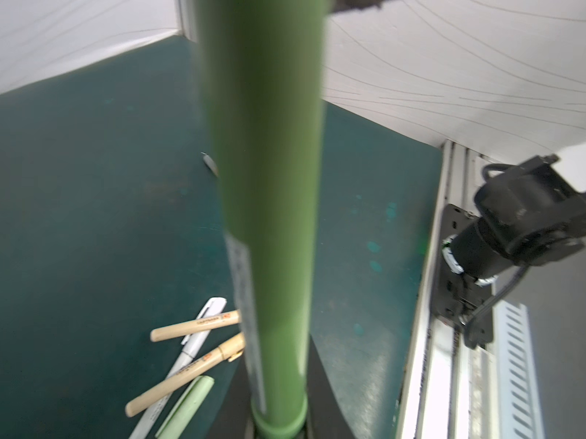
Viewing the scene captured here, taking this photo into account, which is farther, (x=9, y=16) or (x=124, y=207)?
(x=9, y=16)

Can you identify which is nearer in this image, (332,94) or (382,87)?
(382,87)

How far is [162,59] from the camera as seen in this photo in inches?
21.13

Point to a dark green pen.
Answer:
(262, 152)

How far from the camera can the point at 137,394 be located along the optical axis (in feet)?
0.701

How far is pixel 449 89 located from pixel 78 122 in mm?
683

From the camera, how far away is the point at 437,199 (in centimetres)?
44.6

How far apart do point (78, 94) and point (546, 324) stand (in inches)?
31.16

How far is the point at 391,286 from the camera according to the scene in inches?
12.96

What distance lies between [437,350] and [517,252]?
127 mm

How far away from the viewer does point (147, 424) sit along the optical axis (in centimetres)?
19.9

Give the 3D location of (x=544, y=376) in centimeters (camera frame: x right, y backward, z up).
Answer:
(27.9, -30.5, -16.4)

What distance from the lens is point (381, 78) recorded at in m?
0.540

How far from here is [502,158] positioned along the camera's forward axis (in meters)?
0.551

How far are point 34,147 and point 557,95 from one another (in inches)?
33.53

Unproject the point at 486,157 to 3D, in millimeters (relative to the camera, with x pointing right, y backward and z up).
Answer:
(410, -555, 125)

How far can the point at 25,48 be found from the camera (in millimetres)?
387

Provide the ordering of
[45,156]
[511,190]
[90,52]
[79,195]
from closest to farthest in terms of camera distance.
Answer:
[511,190]
[79,195]
[45,156]
[90,52]
